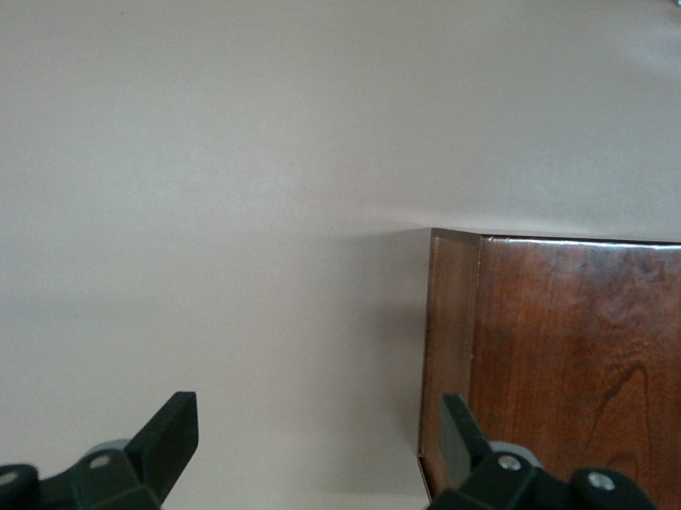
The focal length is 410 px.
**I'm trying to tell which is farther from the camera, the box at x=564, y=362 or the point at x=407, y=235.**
point at x=407, y=235

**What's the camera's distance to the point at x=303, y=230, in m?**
0.583

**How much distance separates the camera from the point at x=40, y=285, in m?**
0.592

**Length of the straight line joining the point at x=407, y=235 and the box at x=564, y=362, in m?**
0.267

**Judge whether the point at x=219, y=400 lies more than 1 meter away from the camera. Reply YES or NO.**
NO

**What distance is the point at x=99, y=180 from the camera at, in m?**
0.577

